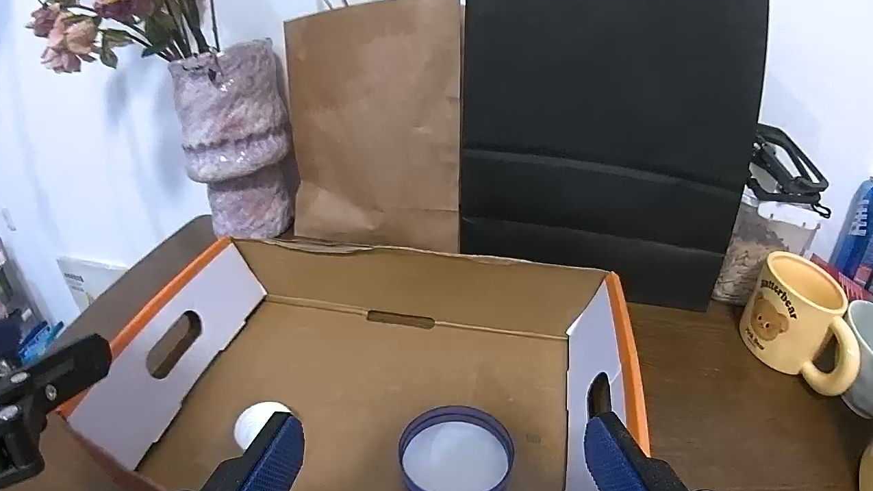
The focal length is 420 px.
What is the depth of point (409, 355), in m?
0.322
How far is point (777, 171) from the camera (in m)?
0.270
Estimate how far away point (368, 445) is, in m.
0.254
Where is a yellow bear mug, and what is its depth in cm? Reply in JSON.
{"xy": [795, 309], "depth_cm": 25.8}
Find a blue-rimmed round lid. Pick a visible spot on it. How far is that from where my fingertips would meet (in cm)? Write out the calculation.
Where the fingertips would meet: pixel (448, 416), depth ≈ 12.9 cm
Blue-rimmed round lid: pixel (457, 452), depth ≈ 24.5 cm
Forward = object depth − fingertip depth = 24.5 − 12.9 = 11.6 cm
Right of the fingertips ≈ 0.6 cm
Down from the fingertips ≈ 5.6 cm
Total distance = √(forward² + right² + down²) = √(11.6² + 0.6² + 5.6²) = 12.9 cm
